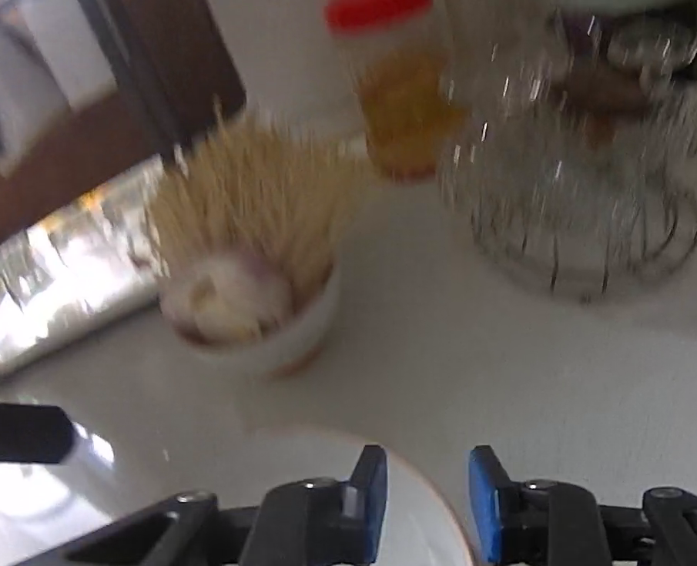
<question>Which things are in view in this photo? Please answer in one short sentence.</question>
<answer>A white surface holds a plate, a bowl containing a garlic bulb and a bundle of thin pale sticks or strands, a lidded jar, and a wire basket, with black gripper fingers in the foreground.</answer>
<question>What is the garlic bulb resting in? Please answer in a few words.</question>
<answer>A small white bowl.</answer>
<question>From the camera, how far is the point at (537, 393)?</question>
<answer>31 cm</answer>
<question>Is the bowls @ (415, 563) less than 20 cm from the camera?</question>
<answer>no</answer>
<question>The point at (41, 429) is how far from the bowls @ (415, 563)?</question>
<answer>18 cm</answer>
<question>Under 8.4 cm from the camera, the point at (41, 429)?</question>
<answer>no</answer>
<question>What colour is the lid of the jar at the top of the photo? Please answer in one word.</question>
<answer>Red</answer>
